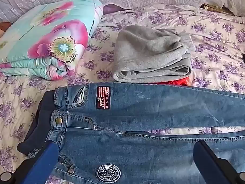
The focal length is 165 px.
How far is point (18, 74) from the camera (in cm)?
51.9
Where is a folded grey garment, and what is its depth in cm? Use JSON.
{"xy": [150, 57], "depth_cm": 42.4}
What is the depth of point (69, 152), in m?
0.355
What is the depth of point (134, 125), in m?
0.384
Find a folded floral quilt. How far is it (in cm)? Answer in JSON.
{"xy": [46, 41], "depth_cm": 46.8}
